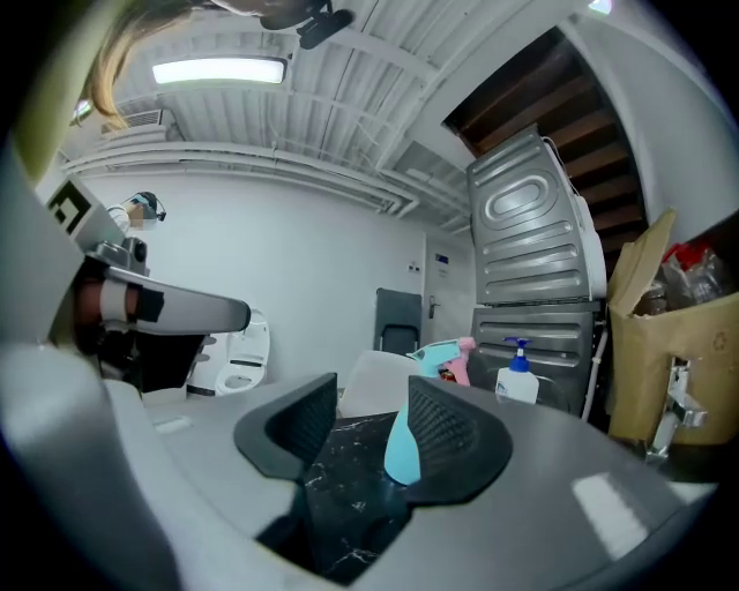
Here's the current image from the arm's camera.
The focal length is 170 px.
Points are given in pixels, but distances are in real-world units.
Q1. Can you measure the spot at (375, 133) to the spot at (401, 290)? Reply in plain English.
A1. Estimated: 184 centimetres.

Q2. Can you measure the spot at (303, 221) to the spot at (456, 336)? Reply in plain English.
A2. Estimated: 276 centimetres.

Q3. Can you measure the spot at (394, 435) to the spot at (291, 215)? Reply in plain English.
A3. Estimated: 217 centimetres.

